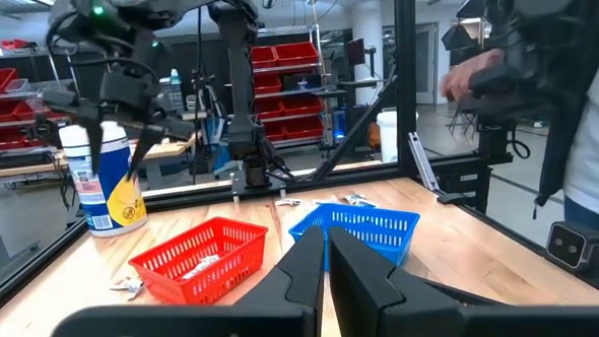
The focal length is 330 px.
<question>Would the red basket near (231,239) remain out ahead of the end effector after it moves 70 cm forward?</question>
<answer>Nope.</answer>
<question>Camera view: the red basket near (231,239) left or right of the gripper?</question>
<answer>Left.</answer>
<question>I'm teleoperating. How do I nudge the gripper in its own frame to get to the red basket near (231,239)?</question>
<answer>Left: 11.1 cm / down: 19.3 cm / forward: 34.8 cm.</answer>
